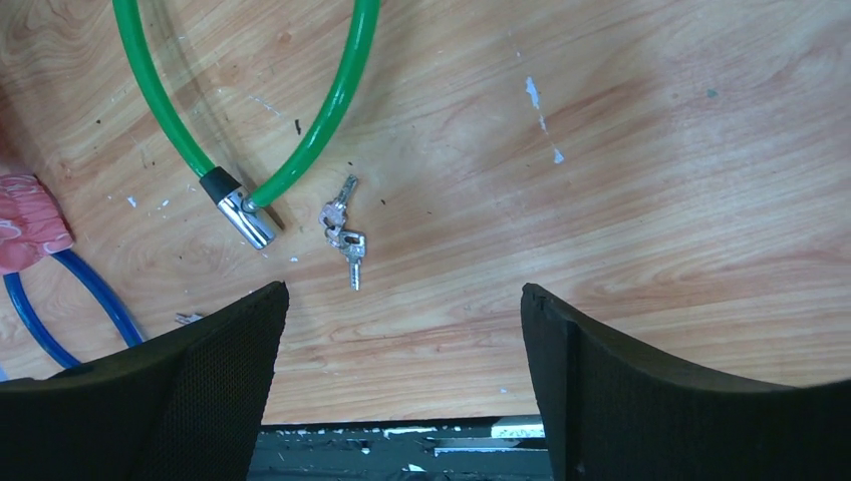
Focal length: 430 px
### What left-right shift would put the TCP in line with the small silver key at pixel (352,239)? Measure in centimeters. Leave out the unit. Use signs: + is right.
-3.8

